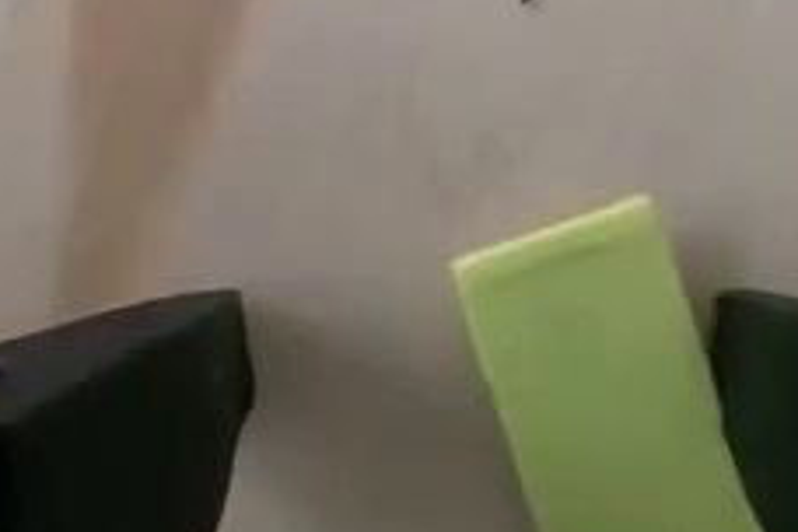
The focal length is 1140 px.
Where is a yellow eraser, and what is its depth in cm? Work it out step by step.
Pixel: (621, 442)
Edge pixels: (530, 505), (722, 438)
Span in pixels = √((722 - 530)² + (505 - 438)²) = 203 px
Physical span ≈ 1.9 cm
Depth = focal length · physical span / span in pixels = 1140 · 1.9 / 203 = 10.7 cm
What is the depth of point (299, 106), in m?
0.110
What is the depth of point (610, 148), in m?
0.112
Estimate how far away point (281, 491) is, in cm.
11.1
